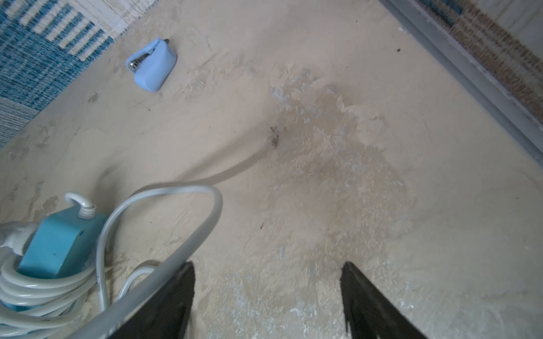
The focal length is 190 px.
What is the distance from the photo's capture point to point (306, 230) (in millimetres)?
164

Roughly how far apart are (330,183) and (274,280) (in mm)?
92

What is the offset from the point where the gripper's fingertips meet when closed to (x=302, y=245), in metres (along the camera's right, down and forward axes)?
(0.028, 0.011, 0.068)

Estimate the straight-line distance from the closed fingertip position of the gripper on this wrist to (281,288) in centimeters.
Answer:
8.1

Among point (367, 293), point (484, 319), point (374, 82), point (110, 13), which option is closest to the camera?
point (367, 293)

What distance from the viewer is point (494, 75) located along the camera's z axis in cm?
17.3

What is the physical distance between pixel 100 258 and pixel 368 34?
1.183 ft

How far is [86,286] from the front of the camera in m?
0.200

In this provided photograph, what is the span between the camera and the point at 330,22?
0.635 feet

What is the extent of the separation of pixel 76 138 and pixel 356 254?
414 millimetres

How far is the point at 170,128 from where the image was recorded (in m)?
0.238

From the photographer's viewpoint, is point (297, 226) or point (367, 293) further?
point (297, 226)

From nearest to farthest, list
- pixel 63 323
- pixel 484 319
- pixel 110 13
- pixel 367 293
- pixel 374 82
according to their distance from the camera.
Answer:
1. pixel 367 293
2. pixel 484 319
3. pixel 374 82
4. pixel 63 323
5. pixel 110 13

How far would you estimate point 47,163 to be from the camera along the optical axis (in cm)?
31.3

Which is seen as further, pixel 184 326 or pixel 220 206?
pixel 220 206

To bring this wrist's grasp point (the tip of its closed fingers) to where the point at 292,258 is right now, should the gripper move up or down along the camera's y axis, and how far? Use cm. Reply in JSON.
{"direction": "down", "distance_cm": 2.2}

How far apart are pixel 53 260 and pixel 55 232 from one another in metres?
0.025

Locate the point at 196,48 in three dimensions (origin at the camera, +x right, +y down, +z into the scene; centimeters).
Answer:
(-9.5, -14.6, 25.0)

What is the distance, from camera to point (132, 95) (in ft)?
0.899

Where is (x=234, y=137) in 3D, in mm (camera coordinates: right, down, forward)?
(-36, -31, 205)

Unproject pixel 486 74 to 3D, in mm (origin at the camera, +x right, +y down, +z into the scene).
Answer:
(201, -80, 176)

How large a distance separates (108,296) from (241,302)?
16.7 cm

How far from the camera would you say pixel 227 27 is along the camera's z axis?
9.39 inches

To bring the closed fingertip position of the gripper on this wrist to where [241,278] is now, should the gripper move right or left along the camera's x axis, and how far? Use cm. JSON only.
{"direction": "left", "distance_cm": 2.5}

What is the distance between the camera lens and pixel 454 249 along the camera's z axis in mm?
131

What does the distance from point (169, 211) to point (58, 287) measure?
11.2cm
